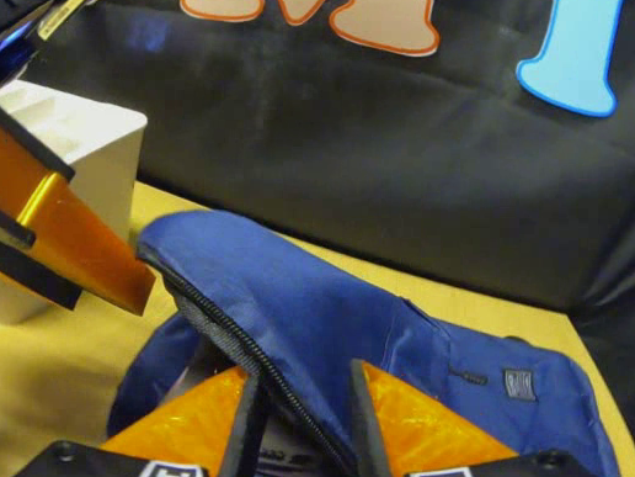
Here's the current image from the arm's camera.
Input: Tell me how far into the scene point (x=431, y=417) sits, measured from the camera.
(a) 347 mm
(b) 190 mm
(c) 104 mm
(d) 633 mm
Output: c
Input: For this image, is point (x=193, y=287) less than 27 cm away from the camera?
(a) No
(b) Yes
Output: b
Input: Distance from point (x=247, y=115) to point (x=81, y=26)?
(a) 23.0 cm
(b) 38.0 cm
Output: b
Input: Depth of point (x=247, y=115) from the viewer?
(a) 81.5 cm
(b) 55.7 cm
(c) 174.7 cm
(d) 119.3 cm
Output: b
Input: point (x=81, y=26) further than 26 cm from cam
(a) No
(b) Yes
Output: b
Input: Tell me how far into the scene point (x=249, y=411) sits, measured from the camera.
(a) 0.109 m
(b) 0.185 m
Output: a
